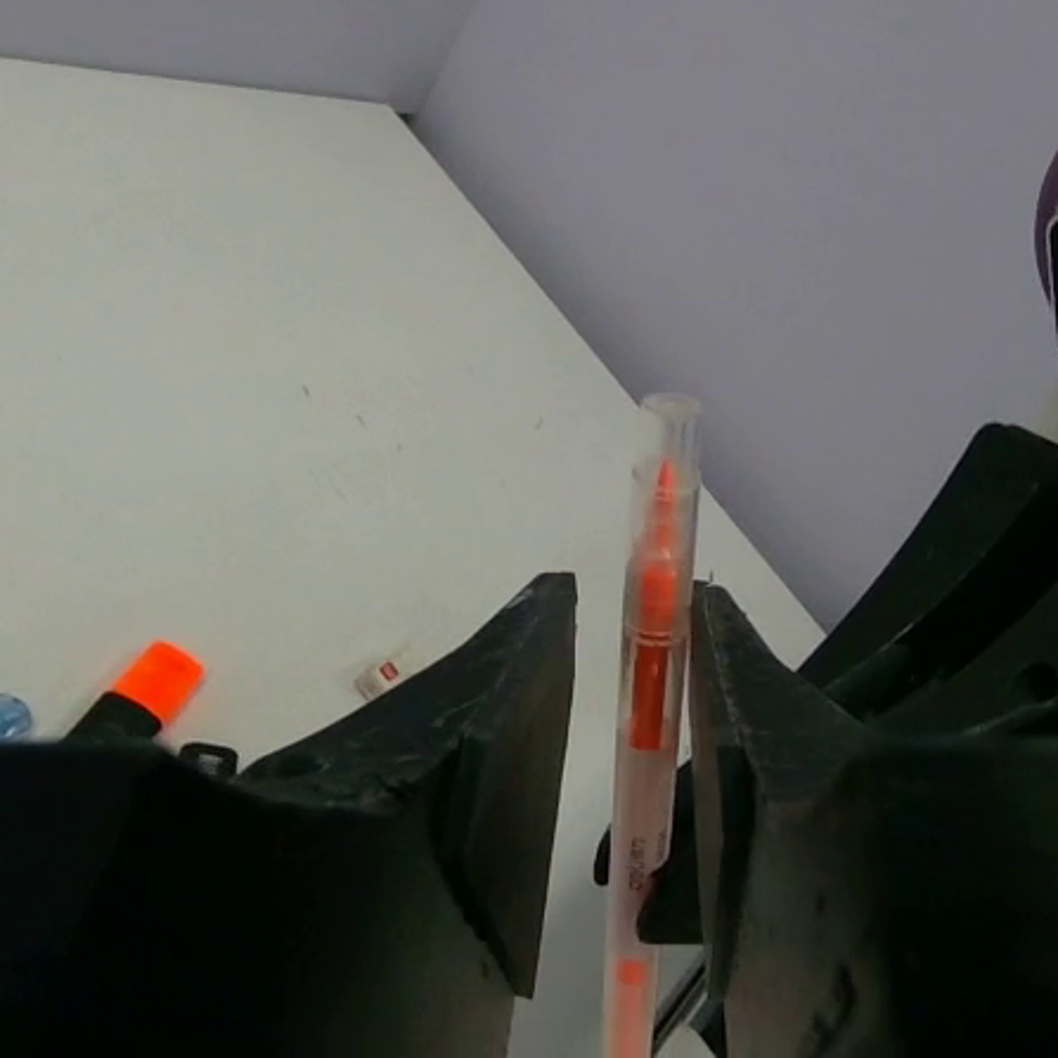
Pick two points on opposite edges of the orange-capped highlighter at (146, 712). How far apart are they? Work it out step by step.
True span ~ 2.7 cm
Edges: (116, 683), (164, 728)
Span in the image = sqrt((164 - 116)**2 + (728 - 683)**2) = 66 px
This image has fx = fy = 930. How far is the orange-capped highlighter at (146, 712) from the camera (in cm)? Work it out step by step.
Distance = focal length * true span / span in the image = 930 * 2.7 / 66 = 38.0 cm
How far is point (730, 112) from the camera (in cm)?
73.3
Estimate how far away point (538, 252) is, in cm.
85.8
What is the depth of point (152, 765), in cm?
3.6
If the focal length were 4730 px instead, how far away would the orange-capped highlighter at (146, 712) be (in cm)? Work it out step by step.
Distance = focal length * true span / span in the image = 4730 * 2.7 / 66 = 193.5 cm
